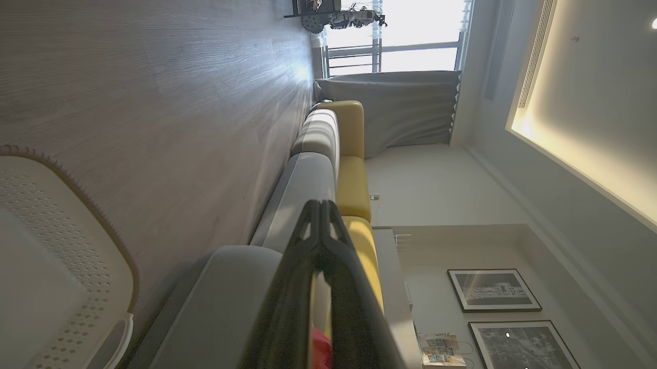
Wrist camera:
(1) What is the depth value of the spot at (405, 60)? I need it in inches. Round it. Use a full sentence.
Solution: Looking through the camera, the spot at (405, 60) is about 146 in away.
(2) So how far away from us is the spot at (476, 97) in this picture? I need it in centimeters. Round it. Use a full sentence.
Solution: The spot at (476, 97) sits 375 cm from the camera.
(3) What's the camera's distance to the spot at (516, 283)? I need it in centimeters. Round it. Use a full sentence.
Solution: The spot at (516, 283) appears at a camera distance of 220 cm.
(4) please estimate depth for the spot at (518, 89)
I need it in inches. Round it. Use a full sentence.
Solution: The spot at (518, 89) sits 116 in from the camera.
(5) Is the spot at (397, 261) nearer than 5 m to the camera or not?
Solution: yes
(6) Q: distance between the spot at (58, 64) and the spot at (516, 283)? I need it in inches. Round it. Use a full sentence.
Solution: Measured point to point, the spot at (58, 64) and the spot at (516, 283) are 119 in apart.
